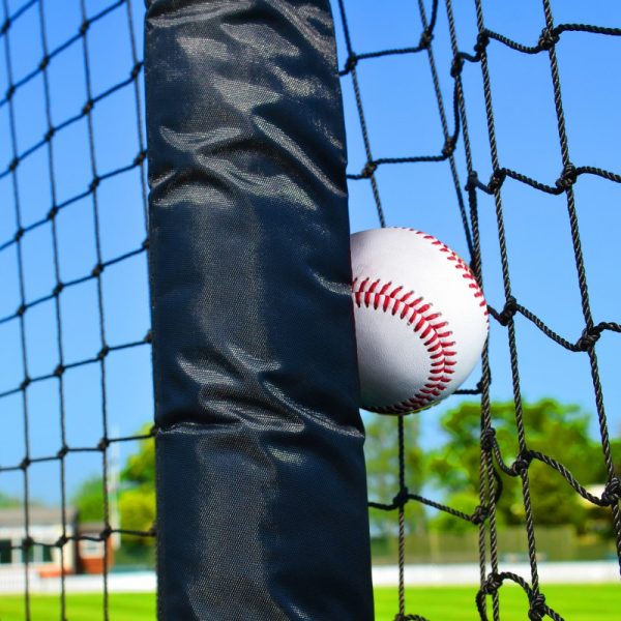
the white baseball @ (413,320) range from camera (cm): 58.1
